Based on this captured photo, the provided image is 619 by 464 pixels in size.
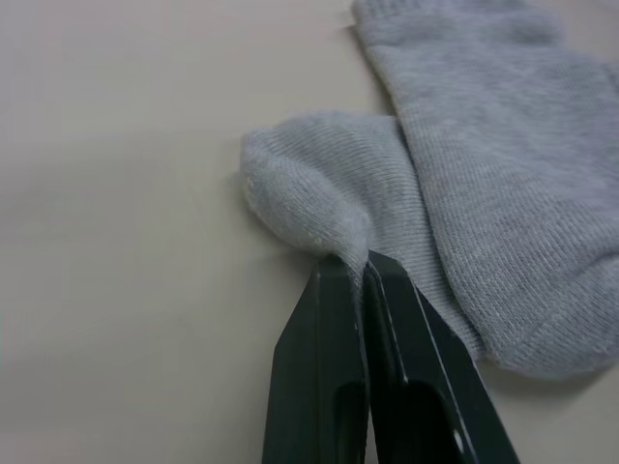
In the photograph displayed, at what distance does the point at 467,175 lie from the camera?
10.5cm

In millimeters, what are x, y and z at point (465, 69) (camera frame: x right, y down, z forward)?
(61, -63, 146)

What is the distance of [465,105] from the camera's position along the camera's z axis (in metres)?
0.132

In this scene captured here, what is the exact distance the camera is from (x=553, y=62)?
15.6 centimetres

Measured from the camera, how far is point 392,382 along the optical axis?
60 mm

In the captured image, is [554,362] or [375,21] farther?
[375,21]

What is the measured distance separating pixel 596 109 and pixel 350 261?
128mm

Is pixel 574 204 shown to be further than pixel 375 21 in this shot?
No

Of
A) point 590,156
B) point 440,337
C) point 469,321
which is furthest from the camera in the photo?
point 590,156

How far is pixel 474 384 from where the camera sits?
58mm

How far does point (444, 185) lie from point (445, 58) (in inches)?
2.81

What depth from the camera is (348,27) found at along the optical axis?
165mm

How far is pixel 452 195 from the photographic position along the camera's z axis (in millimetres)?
103

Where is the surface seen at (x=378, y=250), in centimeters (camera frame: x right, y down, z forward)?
(1.8, 0.5, 9.8)

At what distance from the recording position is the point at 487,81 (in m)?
0.144

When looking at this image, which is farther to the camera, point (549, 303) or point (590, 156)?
point (590, 156)

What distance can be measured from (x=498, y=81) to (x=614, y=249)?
0.083 m

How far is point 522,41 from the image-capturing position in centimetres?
16.2

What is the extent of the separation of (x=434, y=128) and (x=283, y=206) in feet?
0.191

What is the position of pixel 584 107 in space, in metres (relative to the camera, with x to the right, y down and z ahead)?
(0.105, -0.047, 0.142)

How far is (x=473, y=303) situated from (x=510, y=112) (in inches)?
3.24

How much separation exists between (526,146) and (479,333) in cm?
7.0

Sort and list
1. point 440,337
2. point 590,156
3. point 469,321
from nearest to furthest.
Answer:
point 440,337
point 469,321
point 590,156
